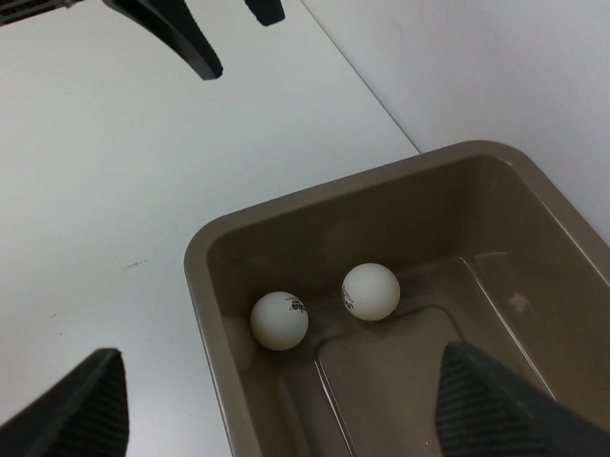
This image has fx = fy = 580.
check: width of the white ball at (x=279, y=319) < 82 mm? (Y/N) Y
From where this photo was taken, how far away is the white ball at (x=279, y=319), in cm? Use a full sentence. The depth of the white ball at (x=279, y=319) is 37.2 cm.
